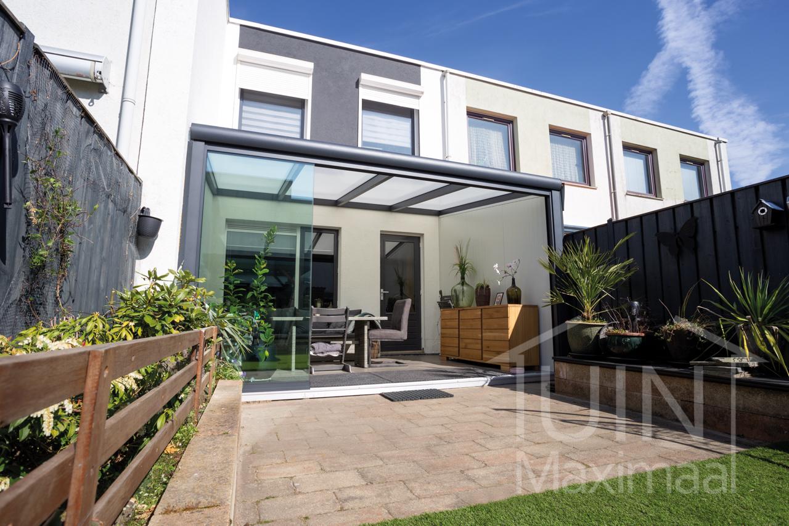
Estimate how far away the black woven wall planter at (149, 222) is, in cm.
355.1
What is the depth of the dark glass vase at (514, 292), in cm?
623.0
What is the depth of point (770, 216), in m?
3.383
